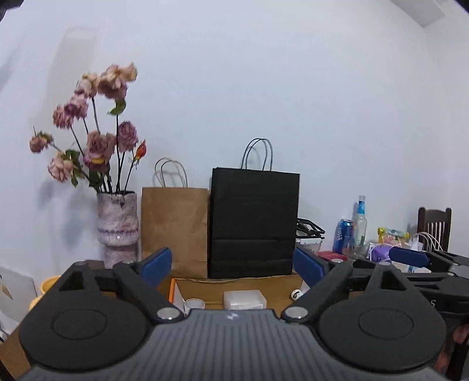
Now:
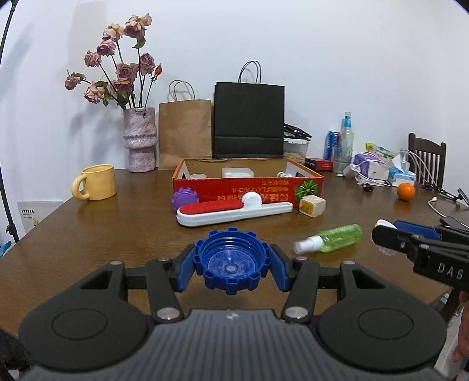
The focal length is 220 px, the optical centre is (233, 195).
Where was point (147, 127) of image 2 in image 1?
[126, 221]
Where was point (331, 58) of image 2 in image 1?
[345, 132]
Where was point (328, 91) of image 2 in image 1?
[341, 172]
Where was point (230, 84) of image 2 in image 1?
[233, 171]
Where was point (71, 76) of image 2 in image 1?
[38, 136]
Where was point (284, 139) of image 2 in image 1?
[296, 240]
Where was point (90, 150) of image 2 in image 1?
[60, 229]
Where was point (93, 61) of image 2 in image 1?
[62, 121]
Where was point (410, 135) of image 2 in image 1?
[420, 209]
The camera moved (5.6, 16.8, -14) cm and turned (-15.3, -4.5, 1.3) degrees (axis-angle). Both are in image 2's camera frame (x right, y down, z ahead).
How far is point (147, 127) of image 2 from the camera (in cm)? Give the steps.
Same point in image 1: (126, 221)
Lens distortion: too large to triangulate
Depth by eye ≈ 71.7 cm
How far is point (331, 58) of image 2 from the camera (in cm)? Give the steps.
Same point in image 1: (345, 132)
Lens distortion: too large to triangulate
Depth by eye ≈ 78.1 cm
